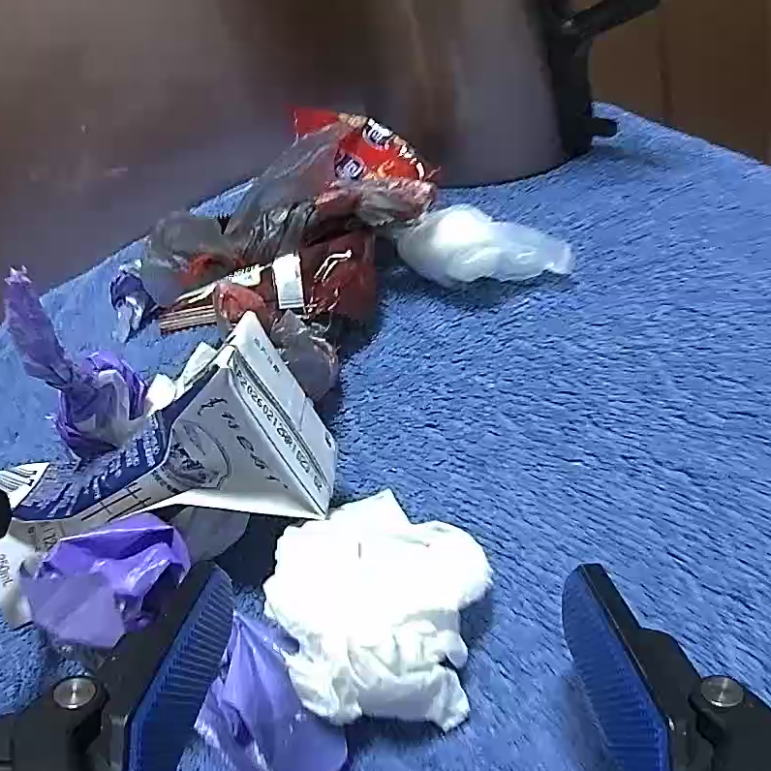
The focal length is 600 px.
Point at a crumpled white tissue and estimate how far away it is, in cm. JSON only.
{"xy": [379, 619], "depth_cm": 13.4}
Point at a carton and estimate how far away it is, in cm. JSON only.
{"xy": [233, 454], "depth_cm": 15.8}
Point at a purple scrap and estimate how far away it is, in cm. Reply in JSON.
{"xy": [272, 725], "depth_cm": 13.0}
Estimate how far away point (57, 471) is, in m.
0.19
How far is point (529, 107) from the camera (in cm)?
30.4
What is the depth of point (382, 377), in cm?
23.7
